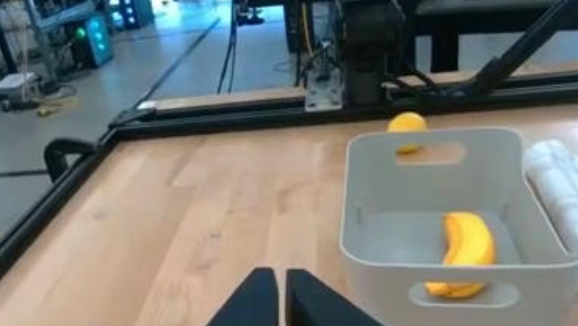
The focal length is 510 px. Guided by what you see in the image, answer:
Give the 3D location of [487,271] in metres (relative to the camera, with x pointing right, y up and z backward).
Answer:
(0.108, -0.060, -0.287)

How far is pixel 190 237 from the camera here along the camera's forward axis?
1.590 feet

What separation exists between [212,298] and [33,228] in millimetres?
244

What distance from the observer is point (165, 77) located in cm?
405.6

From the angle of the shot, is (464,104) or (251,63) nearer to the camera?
(464,104)

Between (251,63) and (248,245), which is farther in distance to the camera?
(251,63)

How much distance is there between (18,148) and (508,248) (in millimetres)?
3256

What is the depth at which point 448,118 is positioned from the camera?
67.8 cm

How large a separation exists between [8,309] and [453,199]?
0.40 meters

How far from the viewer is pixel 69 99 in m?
3.88

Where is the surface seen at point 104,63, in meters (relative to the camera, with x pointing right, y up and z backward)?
(-1.760, 0.941, -4.746)

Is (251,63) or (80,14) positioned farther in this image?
(80,14)

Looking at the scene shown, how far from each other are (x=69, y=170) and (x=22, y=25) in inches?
159.39

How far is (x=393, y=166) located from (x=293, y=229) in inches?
4.22

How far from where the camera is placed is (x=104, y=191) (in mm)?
594

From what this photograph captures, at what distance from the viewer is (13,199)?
2.43m

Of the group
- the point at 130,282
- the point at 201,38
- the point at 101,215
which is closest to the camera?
the point at 130,282

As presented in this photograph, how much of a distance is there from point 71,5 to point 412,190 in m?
4.84

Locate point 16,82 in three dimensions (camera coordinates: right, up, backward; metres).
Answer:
(-2.163, 0.643, -3.876)

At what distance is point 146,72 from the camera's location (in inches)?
167.56

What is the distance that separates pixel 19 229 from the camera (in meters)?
0.50

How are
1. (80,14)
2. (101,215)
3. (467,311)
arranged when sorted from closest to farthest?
(467,311) < (101,215) < (80,14)

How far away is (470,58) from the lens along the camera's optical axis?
1.11 metres
